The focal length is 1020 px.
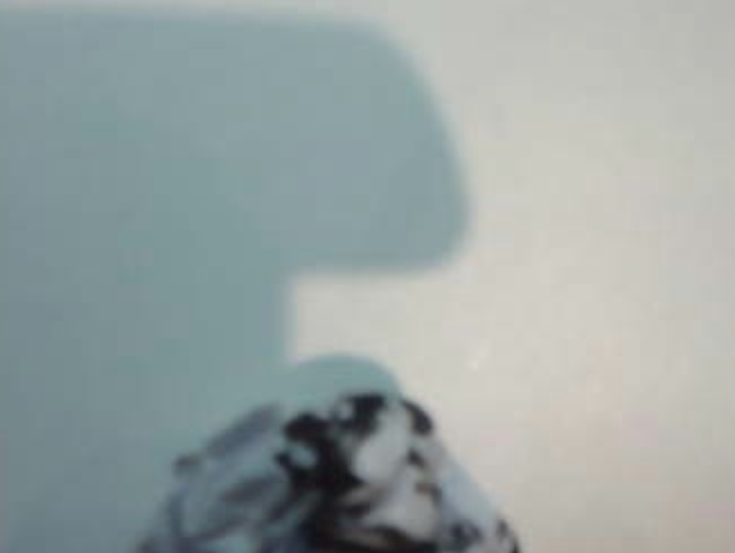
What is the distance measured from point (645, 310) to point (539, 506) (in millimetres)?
24

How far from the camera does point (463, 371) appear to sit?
10.8 cm

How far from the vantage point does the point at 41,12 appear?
10.8 centimetres

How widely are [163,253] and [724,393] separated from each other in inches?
2.42

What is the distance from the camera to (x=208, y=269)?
108mm

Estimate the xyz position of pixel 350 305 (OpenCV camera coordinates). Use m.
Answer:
(-0.002, 0.003, 0.108)

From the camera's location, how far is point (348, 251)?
0.355 ft

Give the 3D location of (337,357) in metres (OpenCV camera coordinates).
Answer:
(-0.003, 0.009, 0.108)

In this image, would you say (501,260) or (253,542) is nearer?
(253,542)

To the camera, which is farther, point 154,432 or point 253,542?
point 154,432

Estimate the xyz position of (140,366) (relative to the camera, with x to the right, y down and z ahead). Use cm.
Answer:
(-2.3, 0.9, 10.9)

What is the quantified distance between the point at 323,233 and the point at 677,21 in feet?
0.15

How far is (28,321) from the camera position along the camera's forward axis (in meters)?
0.11

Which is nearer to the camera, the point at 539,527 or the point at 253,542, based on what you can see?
the point at 253,542

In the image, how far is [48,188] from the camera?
108mm

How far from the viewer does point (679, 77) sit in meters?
0.11

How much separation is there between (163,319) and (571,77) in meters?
0.05

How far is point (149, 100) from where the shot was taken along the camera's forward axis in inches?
4.26

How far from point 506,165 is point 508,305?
15 mm

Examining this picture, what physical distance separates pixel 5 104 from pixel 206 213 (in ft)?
0.07

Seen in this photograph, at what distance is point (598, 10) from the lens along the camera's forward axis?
0.11m
